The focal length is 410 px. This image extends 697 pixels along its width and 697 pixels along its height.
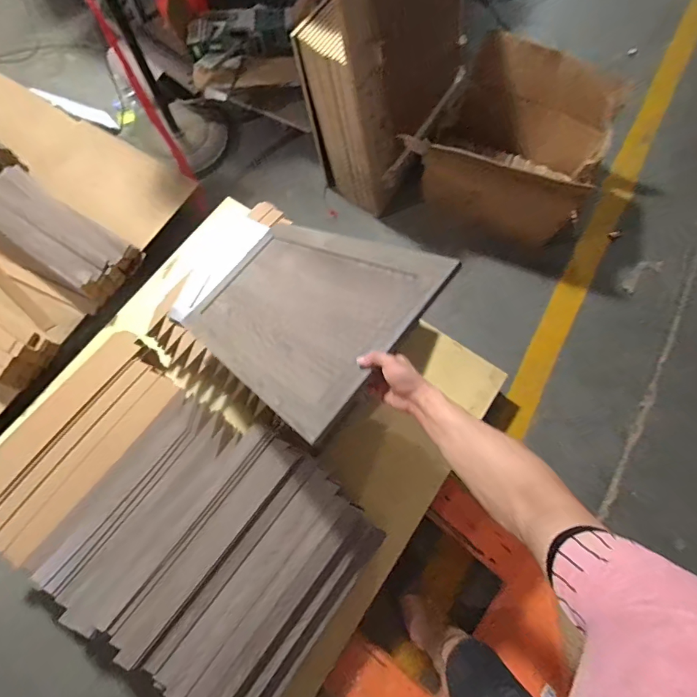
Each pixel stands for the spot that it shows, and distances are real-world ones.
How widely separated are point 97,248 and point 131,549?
0.929 metres

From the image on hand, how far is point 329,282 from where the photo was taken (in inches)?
34.06

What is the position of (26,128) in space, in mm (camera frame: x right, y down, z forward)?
(-1246, -851, 1585)

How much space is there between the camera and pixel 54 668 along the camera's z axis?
1.351m

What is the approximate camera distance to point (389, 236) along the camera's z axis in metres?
1.625

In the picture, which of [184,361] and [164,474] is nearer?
[164,474]

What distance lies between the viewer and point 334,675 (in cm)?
114.2

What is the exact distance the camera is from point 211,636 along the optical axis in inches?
36.95

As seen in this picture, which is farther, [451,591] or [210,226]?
[210,226]

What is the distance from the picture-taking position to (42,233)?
135.0 cm

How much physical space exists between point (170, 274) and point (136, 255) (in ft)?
0.490

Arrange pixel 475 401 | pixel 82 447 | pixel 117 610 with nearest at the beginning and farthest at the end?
pixel 117 610
pixel 82 447
pixel 475 401

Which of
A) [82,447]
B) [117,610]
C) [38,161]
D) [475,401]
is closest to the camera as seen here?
[117,610]

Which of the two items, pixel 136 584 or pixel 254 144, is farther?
pixel 254 144

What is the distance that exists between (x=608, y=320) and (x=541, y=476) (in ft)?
4.578

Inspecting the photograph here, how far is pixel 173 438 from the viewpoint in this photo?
1.127 metres

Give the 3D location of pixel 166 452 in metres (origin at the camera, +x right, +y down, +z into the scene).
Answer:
(-0.496, 0.285, 1.119)

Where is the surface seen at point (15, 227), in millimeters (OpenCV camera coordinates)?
(-1094, -397, 1345)

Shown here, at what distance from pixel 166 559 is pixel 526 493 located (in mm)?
927

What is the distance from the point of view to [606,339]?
1.634 m

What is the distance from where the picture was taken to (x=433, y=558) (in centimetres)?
122.1

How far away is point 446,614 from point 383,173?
1.454m

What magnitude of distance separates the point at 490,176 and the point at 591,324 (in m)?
0.726
